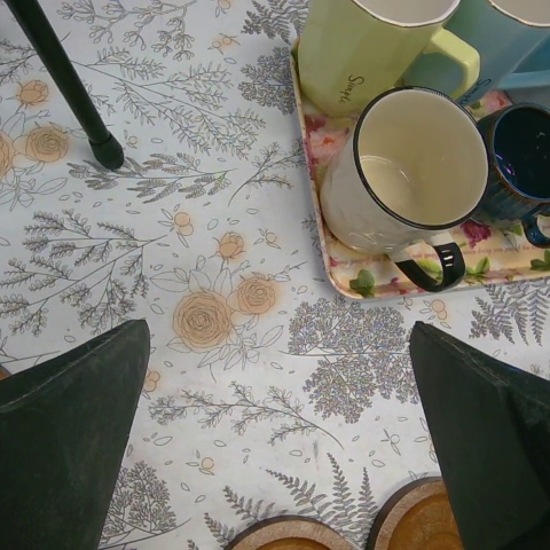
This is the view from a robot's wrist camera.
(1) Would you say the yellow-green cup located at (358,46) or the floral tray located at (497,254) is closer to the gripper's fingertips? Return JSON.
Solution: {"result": "yellow-green cup"}
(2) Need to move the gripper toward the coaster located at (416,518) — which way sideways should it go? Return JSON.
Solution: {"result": "right"}
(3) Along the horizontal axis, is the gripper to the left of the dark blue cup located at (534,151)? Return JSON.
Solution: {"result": true}
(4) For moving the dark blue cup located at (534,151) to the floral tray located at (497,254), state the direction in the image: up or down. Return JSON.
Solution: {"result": "down"}
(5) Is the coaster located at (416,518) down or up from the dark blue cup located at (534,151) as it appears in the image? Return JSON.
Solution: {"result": "down"}
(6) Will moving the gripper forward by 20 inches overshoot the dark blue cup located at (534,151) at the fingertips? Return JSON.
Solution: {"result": true}
